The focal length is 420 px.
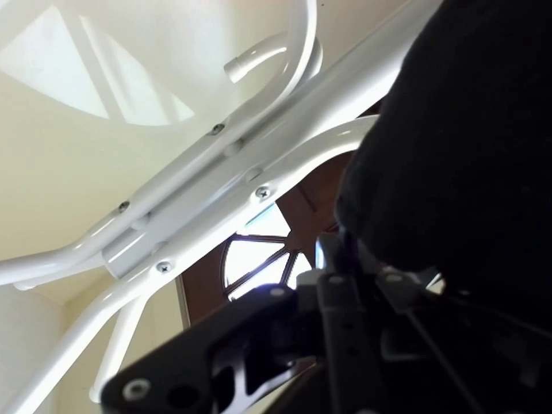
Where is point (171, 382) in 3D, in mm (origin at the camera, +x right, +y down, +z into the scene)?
(-22, 36, 86)

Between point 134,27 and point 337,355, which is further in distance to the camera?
point 134,27

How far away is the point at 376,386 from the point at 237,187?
0.21 meters

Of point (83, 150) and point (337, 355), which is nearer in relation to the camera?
point (337, 355)

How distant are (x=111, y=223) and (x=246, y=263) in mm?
1356

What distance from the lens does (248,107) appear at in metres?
0.27

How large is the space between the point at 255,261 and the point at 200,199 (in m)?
1.34

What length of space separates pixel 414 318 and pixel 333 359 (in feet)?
0.09

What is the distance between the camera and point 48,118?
1468mm

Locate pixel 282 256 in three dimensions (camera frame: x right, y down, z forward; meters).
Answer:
(0.024, 0.180, 1.543)

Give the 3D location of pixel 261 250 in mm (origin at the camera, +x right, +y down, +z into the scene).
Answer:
(-54, 168, 1604)

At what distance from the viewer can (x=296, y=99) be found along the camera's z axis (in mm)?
275

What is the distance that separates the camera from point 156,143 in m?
1.68

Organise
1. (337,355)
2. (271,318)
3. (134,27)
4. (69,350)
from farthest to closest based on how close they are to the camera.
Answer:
(134,27), (69,350), (271,318), (337,355)

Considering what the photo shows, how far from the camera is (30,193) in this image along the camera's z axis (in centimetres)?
160.0

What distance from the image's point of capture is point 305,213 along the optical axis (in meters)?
1.56

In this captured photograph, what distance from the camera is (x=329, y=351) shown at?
0.292ft

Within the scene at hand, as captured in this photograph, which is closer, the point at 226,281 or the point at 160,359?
the point at 160,359

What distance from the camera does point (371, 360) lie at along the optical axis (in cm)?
8.5

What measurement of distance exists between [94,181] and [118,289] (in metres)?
1.52

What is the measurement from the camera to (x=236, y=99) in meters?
1.69

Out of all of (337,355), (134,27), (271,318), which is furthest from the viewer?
(134,27)

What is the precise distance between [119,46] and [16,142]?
1.649 feet
